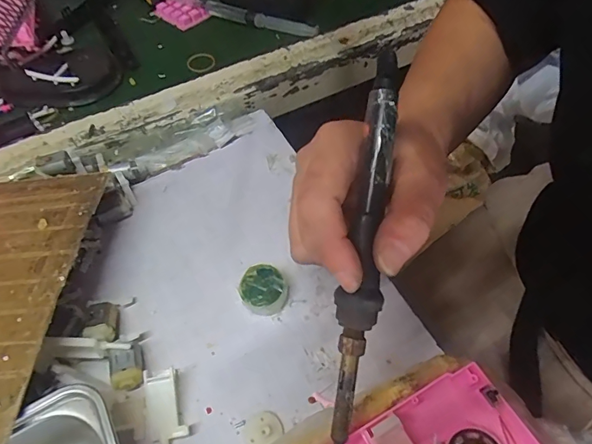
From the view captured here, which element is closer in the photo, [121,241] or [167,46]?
[121,241]

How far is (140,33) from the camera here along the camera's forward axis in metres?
0.492

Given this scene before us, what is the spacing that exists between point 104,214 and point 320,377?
0.208 metres

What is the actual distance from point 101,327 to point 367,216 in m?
0.193

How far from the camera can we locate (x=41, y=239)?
0.949 ft

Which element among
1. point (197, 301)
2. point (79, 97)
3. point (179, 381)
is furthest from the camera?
point (79, 97)

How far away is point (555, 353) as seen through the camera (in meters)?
0.352

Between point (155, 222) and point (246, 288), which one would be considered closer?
point (246, 288)

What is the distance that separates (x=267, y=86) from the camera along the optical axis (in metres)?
0.427

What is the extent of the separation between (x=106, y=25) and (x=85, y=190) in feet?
0.960

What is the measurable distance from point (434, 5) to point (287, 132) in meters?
0.218

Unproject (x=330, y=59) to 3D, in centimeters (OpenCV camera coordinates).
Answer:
(3.5, -16.6, 44.5)

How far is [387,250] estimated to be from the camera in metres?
0.192

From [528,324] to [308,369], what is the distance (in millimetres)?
191

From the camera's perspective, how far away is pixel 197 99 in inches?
16.14

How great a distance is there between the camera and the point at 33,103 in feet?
1.398

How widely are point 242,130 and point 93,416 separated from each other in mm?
266

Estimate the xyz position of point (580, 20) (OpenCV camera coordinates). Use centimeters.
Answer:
(22.9, -16.2, 35.5)

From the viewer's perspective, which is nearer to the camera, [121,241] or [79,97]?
[121,241]

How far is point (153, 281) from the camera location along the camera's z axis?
31.8 cm

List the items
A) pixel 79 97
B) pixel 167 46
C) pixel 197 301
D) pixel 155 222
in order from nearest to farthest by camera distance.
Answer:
1. pixel 197 301
2. pixel 155 222
3. pixel 79 97
4. pixel 167 46

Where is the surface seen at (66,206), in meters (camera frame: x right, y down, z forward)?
(-0.164, -0.011, 0.306)

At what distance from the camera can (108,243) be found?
337mm
